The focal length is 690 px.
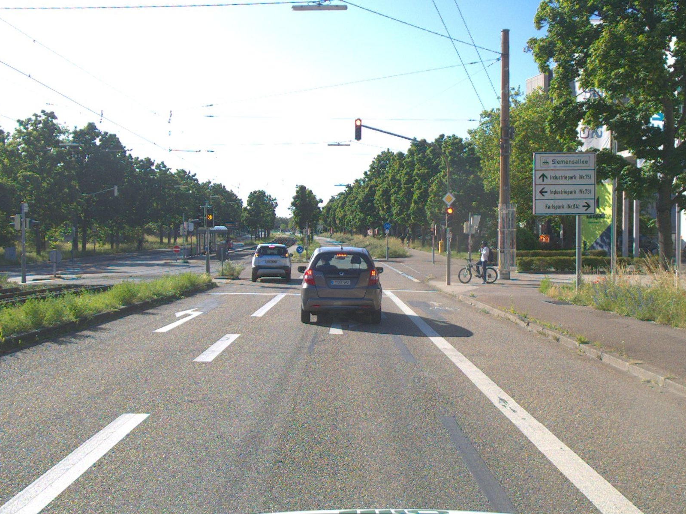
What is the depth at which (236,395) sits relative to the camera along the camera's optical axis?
7.15 meters

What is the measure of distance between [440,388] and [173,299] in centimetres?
1318

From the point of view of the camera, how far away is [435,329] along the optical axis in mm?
13380

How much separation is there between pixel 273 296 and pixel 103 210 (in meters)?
61.3

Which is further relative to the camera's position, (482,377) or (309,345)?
(309,345)

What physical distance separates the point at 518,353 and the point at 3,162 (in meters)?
57.1

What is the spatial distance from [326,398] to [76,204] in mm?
68246

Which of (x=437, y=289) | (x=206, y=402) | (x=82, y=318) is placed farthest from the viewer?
(x=437, y=289)

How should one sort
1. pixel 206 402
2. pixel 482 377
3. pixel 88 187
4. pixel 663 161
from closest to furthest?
1. pixel 206 402
2. pixel 482 377
3. pixel 663 161
4. pixel 88 187

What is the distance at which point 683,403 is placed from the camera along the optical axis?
23.0 ft

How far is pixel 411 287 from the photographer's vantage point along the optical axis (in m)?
27.7

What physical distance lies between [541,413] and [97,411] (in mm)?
4121

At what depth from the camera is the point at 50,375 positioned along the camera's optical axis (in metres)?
8.14

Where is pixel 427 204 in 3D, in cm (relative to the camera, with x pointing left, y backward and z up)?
(-801, -6533, 478)

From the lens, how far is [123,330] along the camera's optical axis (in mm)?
12752

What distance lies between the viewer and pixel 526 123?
63345 millimetres

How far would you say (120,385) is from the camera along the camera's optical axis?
7.60 metres

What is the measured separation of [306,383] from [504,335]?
5.73 metres

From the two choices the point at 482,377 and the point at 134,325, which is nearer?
the point at 482,377

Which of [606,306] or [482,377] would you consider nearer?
[482,377]

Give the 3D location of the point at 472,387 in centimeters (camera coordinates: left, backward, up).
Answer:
(-145, -777, -140)

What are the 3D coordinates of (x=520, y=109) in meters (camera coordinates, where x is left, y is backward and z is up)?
(-17.53, -67.87, 13.94)

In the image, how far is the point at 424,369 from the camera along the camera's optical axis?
28.9ft
